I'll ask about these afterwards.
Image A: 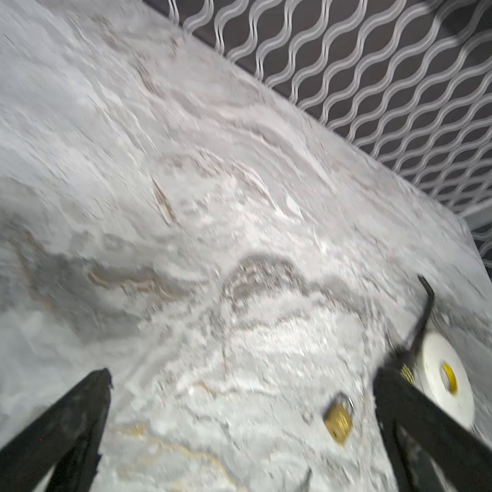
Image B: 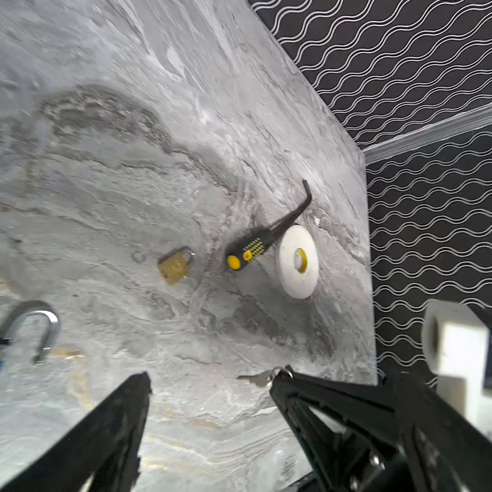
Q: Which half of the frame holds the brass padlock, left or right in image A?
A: right
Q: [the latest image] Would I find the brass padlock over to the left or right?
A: left
